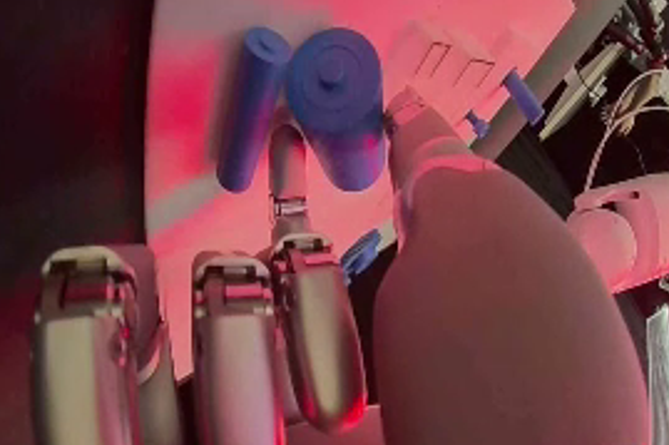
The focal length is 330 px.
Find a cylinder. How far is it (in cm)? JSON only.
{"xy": [262, 58], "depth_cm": 8.5}
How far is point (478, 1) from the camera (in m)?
0.163
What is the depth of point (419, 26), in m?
0.142
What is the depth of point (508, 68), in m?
0.263
